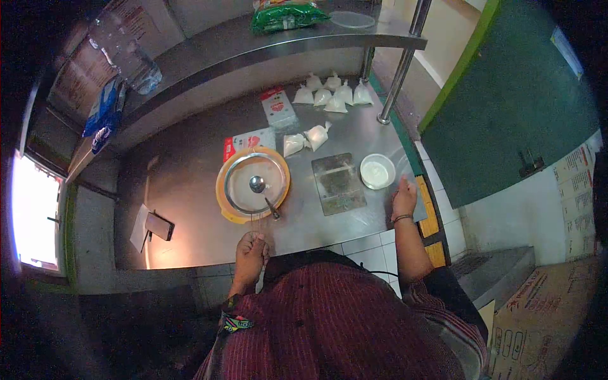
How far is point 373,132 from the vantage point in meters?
0.68

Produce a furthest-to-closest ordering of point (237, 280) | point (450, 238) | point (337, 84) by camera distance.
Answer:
point (450, 238)
point (337, 84)
point (237, 280)

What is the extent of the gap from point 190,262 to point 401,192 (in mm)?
728

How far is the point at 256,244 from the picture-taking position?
0.43 metres

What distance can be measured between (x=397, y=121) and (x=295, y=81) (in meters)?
1.30

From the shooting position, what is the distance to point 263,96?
0.73 m

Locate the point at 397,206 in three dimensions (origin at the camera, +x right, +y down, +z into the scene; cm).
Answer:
(23.7, 2.9, 49.8)

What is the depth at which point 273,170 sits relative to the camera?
586 mm

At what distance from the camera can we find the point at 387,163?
581mm

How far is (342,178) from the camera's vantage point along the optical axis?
24.24 inches

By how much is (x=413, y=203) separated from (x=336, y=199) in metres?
0.23

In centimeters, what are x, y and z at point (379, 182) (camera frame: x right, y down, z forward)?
(21.6, -4.2, 58.7)

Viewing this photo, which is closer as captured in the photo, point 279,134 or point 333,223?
point 333,223

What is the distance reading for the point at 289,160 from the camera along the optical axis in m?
0.64

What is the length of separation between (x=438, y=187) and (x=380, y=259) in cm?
75.0

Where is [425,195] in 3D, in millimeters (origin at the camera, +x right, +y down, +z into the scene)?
(900, 4, 1345)

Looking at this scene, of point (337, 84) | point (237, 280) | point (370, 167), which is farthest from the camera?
point (337, 84)

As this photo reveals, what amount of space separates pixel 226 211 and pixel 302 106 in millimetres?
487

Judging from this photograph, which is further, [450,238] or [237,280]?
[450,238]

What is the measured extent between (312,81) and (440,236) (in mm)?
1386

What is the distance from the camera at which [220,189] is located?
20.95 inches

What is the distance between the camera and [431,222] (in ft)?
4.17

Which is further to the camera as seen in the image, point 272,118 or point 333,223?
point 272,118
